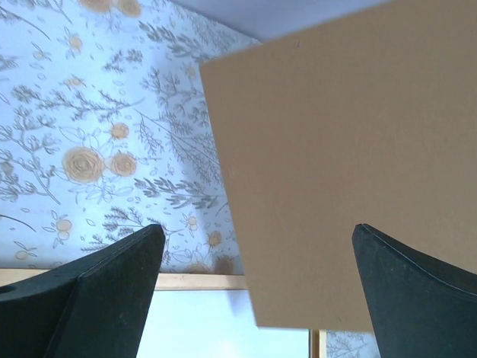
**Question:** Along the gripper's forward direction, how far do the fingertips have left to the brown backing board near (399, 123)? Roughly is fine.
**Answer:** Around 13cm forward.

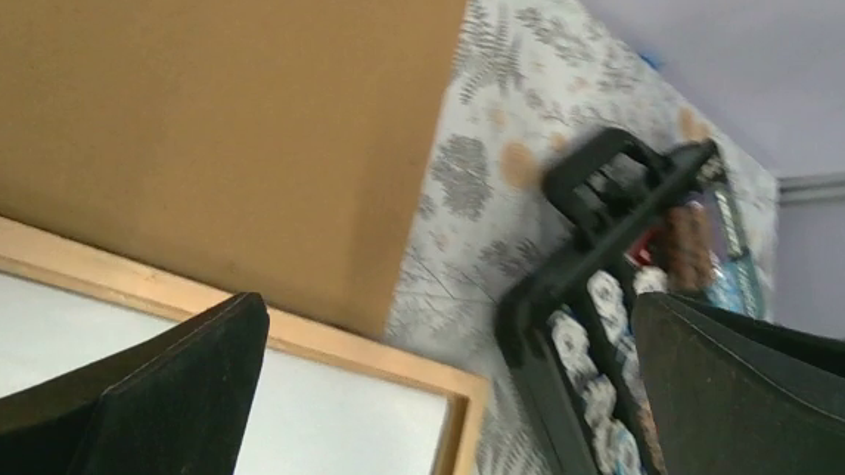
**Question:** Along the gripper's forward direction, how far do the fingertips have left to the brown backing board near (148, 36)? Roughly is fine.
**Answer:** Around 19cm forward.

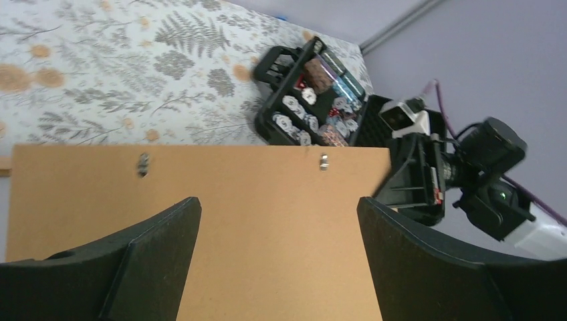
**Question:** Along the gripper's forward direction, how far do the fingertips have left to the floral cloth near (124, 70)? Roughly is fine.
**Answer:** Around 31cm forward.

